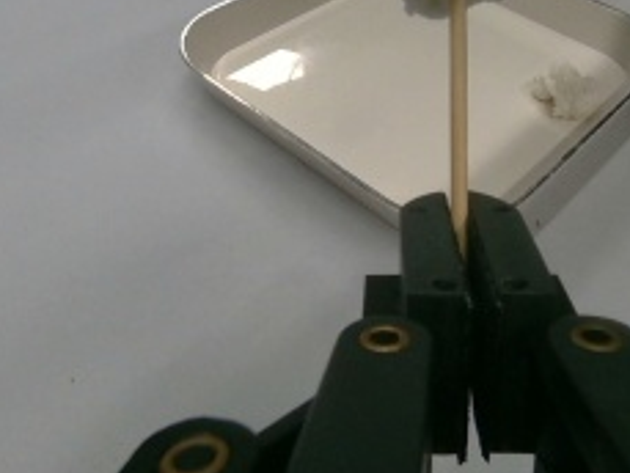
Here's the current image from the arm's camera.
the depth at the tray @ <262, 4>? [meters] Return JSON. -> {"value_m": 0.255}
So how far is the spot at <1, 136> from the tray @ <262, 4>? [meters] Return JSON. -> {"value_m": 0.113}
Need depth of the spot at <207, 147> from the camera. [meters] Return JSON. -> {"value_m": 0.219}
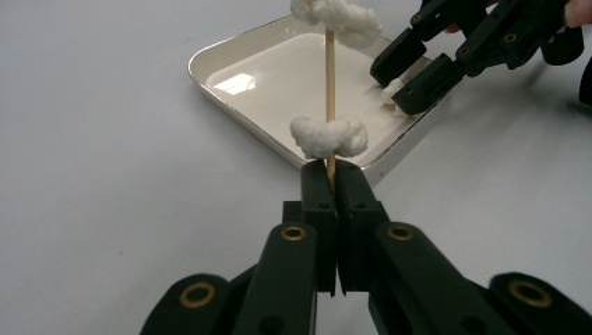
the depth at the spot at <81, 48>? [meters] Return JSON. -> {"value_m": 0.244}
So how far is the spot at <386, 250> from the spot at <247, 201>? [meters] Return JSON. -> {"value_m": 0.109}
Need depth of the spot at <386, 250> from the camera. [meters] Return JSON. -> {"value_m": 0.063}
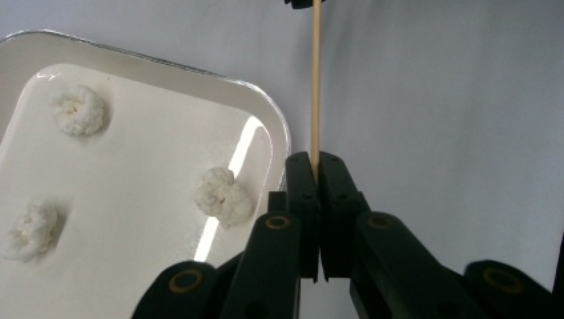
the depth at the spot at <410, 158>? [meters] Return JSON. -> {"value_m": 0.136}
So how far is the spot at <112, 205> from the white tray @ <278, 125>? [meters] Return JSON. -> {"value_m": 0.089}
Need depth of the white tray @ <278, 125> from the camera. [meters] Return JSON. -> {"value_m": 0.127}
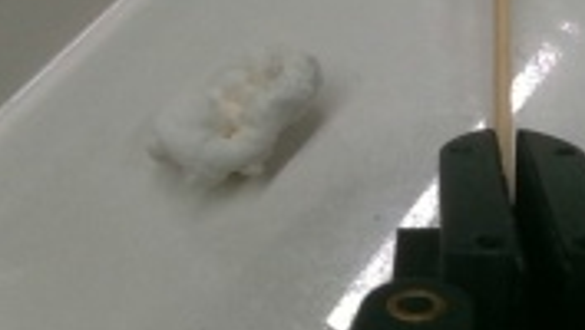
the depth at the spot at <570, 252>? [meters] Return JSON. -> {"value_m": 0.070}
So how far is the spot at <117, 136> from the spot at <394, 61>? [meters] Return JSON. -> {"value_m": 0.049}
Need depth of the spot at <385, 61> from the camera. [meters] Return JSON. -> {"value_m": 0.126}
